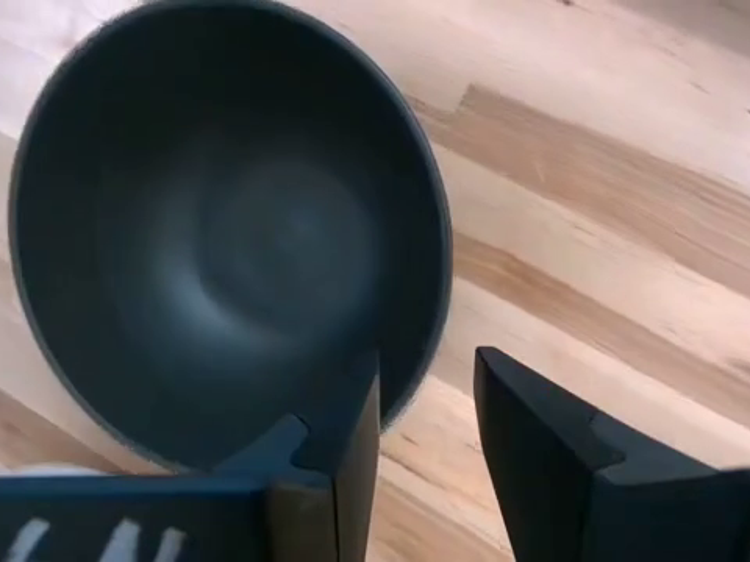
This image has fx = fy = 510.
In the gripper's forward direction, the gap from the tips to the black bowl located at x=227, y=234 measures 4.1 in.
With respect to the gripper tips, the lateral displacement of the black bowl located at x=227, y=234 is 2.9 in to the left.
